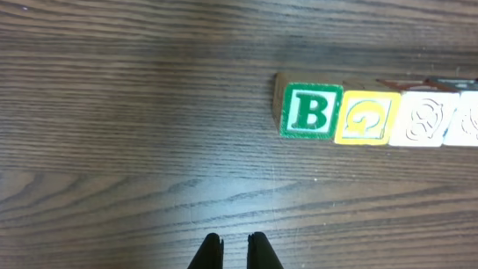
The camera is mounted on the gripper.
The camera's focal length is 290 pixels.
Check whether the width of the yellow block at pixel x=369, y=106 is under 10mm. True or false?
False
